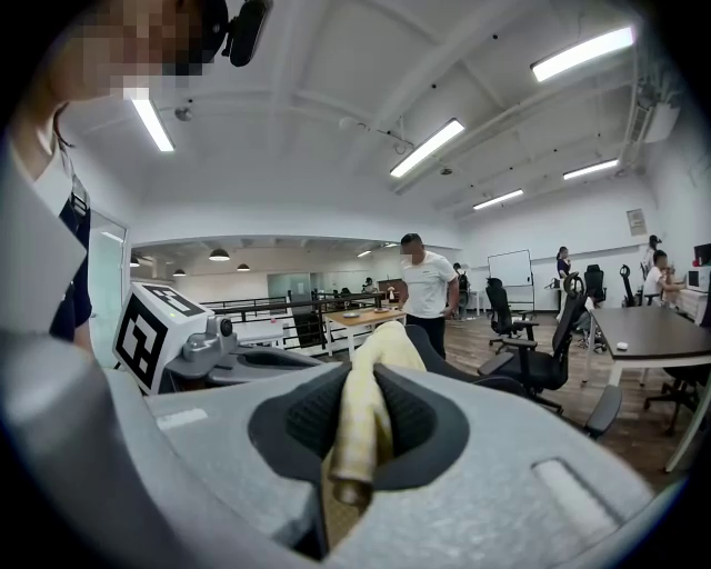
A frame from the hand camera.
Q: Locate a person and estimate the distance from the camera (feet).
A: column 428, row 290, 5.0 ft
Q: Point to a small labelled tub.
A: I can't tell, because I don't see any small labelled tub.
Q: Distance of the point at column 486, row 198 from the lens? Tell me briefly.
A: Around 13.7 ft.
